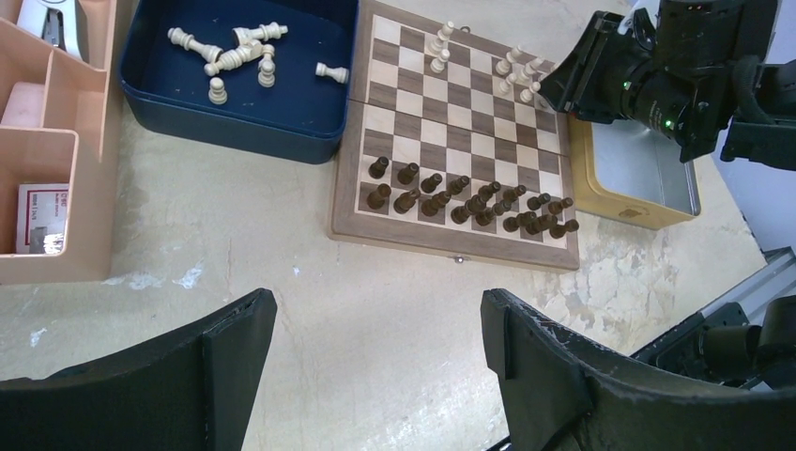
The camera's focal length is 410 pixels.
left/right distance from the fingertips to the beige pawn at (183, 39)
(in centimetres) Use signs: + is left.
+20
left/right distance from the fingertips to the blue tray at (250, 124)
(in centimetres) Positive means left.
+12
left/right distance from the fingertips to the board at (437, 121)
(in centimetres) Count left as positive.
-5
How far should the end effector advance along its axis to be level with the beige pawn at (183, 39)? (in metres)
0.31
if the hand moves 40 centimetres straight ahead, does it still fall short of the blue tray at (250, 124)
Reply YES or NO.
NO
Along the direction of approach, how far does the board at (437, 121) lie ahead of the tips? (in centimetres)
31
